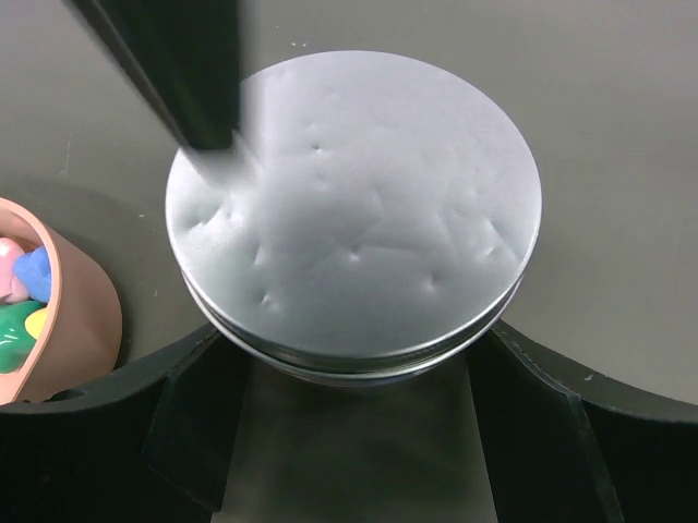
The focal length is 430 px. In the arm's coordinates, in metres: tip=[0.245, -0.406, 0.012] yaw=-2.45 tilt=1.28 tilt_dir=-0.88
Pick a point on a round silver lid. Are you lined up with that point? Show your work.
Round silver lid: at (374, 231)
Spot straight below the gripper: (357, 317)
Offset right in the picture ≈ 0.005 m
Offset up in the picture ≈ -0.002 m
Picture right, in the arm's axes = (cos(yaw), sin(yaw)) = (cos(-2.45), sin(-2.45)) = (-0.770, -0.638)
Picture up, in the arm's axes = (-sin(yaw), cos(yaw)) = (0.638, -0.770)
Move = offset right × picture right + offset up × picture up = 0.005 × (-0.770, -0.638) + (-0.002) × (0.638, -0.770) = (-0.005, -0.002) m
Goal = tip + move = (0.245, -0.406) + (-0.005, -0.002) = (0.240, -0.408) m
Distance to move = √((-0.005)² + (-0.002)²) = 0.005 m
Lined up (within 0.02 m)? 0.005 < 0.02, so yes
